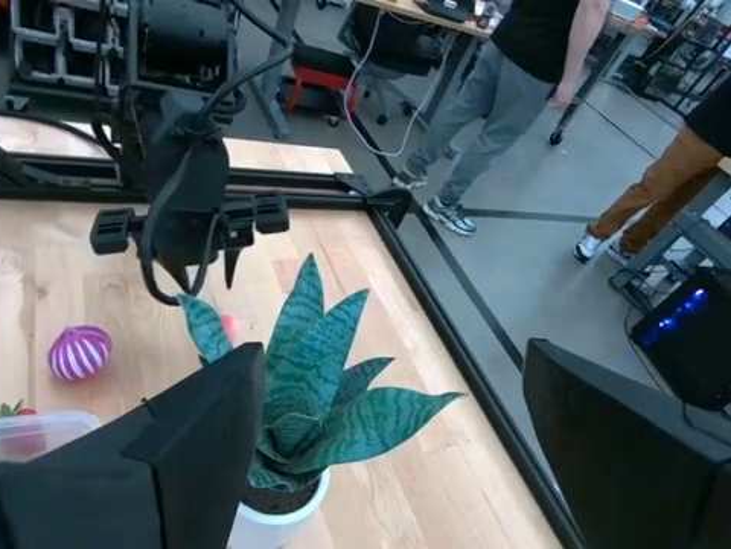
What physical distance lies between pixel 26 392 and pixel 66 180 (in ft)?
0.979

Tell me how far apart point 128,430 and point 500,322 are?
2237 mm

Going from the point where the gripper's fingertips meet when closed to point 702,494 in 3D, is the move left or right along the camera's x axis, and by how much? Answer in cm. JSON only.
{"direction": "right", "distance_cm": 3.4}

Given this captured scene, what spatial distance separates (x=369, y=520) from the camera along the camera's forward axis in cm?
47.9

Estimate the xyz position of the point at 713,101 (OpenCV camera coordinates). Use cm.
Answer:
(159.9, -79.6, 230.3)

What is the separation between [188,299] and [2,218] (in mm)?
436

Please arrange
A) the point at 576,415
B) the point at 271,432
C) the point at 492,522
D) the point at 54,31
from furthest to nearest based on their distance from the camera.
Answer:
the point at 54,31 → the point at 492,522 → the point at 271,432 → the point at 576,415

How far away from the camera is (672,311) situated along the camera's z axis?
7.663ft

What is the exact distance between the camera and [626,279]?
2.754 meters

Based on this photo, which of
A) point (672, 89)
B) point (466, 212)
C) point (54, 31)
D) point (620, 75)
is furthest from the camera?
point (620, 75)

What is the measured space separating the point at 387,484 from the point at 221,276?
325 millimetres

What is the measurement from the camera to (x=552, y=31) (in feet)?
6.043

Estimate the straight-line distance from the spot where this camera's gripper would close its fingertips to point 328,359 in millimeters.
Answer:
248

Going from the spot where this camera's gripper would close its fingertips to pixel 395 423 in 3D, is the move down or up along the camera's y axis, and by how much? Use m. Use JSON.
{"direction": "down", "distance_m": 0.081}

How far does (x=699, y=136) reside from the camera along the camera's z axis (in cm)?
236.1

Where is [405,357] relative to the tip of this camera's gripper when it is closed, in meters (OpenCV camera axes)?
(0.046, 0.091, 0.542)

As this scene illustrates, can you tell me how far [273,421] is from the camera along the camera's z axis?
0.357m

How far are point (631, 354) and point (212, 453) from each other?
2.661 metres

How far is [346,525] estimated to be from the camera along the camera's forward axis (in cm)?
46.7

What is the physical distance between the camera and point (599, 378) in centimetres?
8.4

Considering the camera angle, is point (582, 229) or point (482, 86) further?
point (582, 229)

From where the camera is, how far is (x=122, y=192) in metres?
0.652

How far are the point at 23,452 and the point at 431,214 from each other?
7.805ft

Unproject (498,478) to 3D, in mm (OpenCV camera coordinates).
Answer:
(153, 235, 570)

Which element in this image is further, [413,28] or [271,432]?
[413,28]

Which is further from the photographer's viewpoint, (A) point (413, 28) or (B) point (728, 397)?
(A) point (413, 28)

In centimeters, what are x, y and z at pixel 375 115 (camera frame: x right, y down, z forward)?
(6.3, -107.2, 331.5)
